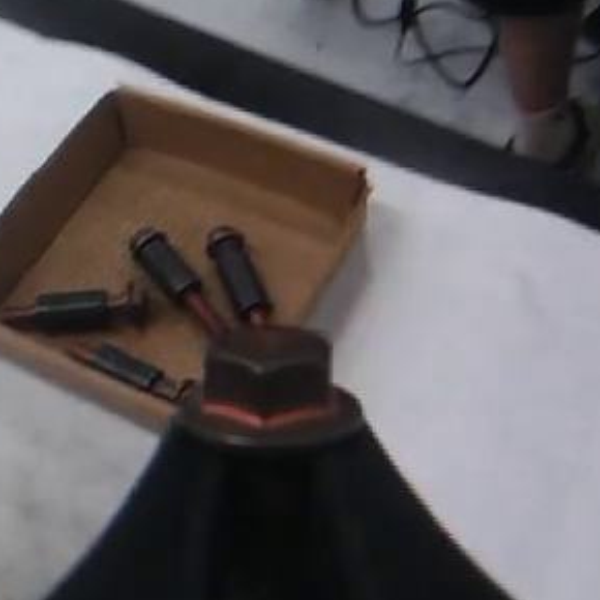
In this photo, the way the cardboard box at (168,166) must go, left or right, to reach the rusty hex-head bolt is right.
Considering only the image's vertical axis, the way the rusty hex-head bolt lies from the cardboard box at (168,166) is down.
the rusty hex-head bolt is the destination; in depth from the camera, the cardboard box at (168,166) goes closer
